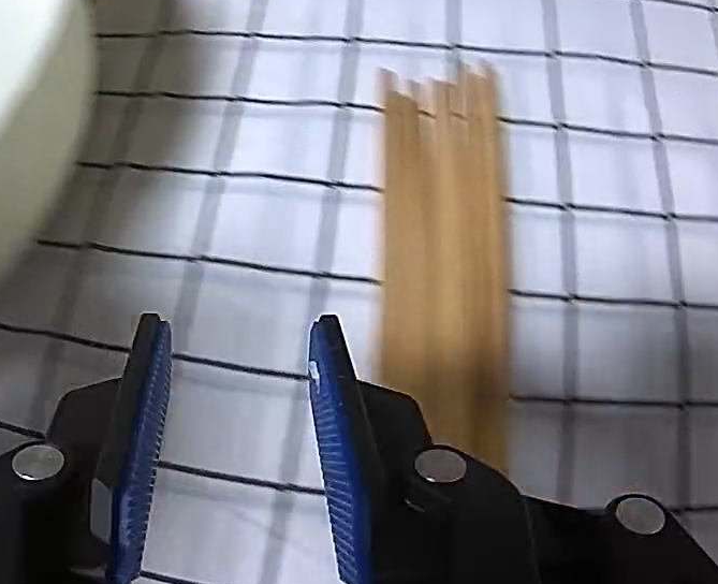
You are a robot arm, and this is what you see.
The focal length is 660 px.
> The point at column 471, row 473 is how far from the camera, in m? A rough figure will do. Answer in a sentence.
The camera is separated from the point at column 471, row 473 by 0.08 m.
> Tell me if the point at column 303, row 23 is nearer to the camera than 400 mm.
Yes.
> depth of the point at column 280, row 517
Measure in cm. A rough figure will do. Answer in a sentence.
The point at column 280, row 517 appears at a camera distance of 21 cm.
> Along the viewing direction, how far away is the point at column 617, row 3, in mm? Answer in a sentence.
The point at column 617, row 3 has a depth from the camera of 285 mm.
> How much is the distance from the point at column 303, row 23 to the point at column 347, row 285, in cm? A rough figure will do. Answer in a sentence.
The estimated distance from the point at column 347, row 285 to the point at column 303, row 23 is 13 cm.
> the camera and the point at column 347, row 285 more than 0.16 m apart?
Yes.
